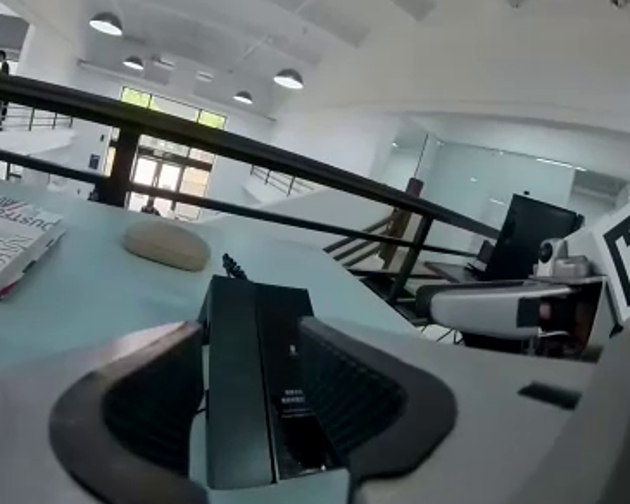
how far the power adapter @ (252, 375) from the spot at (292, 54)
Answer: ~19.7 feet.
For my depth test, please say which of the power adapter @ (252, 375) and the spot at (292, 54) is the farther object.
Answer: The spot at (292, 54).
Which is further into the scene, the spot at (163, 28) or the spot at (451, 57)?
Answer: The spot at (163, 28).
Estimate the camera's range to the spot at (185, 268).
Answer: ~1.4 feet.
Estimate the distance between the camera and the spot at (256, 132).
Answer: ~20.7 feet.
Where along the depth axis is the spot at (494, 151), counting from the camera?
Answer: ~13.3 feet.
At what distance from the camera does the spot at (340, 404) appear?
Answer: ~0.3 feet.
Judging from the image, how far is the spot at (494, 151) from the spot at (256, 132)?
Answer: ~17.8 feet.
